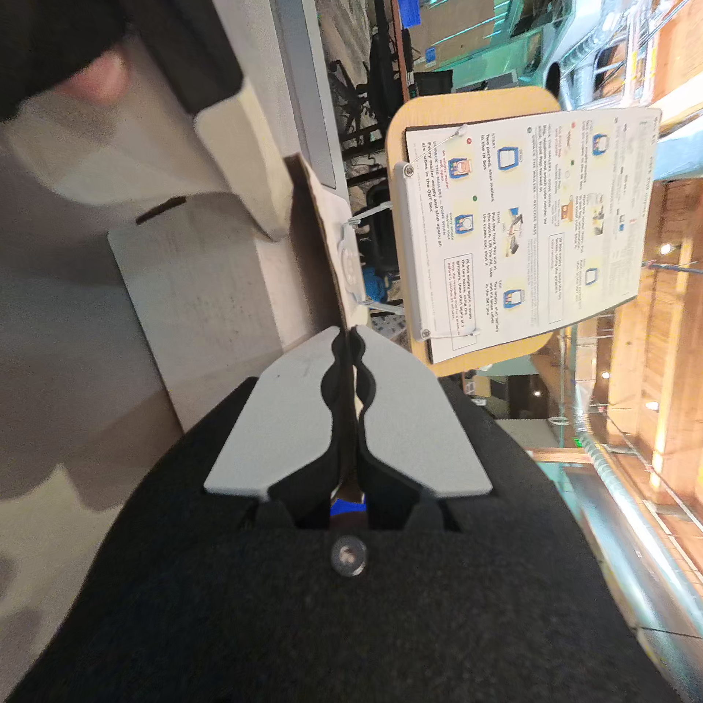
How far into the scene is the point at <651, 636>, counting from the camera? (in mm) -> 3151 mm
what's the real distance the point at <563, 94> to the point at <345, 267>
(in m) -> 6.078 m
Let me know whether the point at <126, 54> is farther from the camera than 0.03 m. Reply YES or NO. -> YES
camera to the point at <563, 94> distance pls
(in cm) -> 428.0 cm
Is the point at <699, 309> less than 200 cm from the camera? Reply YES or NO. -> NO
